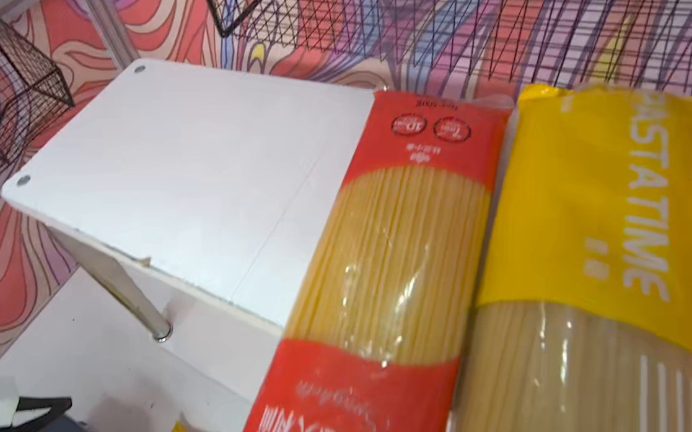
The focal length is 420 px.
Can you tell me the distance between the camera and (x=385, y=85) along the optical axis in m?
0.583

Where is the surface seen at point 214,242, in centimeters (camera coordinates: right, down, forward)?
(-8.8, 1.7, 26.4)

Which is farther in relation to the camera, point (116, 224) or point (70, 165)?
point (70, 165)

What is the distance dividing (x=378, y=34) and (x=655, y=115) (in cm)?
35.3

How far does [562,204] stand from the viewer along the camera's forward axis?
8.66 inches

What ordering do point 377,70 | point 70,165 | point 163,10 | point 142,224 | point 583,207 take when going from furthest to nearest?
point 163,10
point 377,70
point 70,165
point 142,224
point 583,207

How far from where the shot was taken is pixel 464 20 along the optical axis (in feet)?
1.589

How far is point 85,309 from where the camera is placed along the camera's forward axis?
0.652 meters

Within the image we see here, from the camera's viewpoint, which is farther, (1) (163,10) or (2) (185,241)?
(1) (163,10)

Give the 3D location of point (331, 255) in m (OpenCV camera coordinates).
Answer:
(-0.009, 0.020, 0.219)

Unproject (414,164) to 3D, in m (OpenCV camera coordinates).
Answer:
(0.036, -0.027, 0.247)

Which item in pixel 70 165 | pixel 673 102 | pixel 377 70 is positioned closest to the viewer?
pixel 673 102

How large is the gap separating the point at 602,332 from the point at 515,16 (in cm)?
37.2

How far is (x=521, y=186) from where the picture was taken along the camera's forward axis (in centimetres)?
23.8

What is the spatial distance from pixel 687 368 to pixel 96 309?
2.410 feet

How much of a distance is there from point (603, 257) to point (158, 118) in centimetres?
33.6

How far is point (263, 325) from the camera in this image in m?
0.233

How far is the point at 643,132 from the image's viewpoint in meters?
0.241

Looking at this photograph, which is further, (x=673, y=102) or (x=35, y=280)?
(x=35, y=280)

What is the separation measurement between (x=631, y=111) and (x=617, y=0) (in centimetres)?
23.0

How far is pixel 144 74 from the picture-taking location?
16.13 inches

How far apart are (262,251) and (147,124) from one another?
0.187 meters

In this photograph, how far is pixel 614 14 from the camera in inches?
16.91
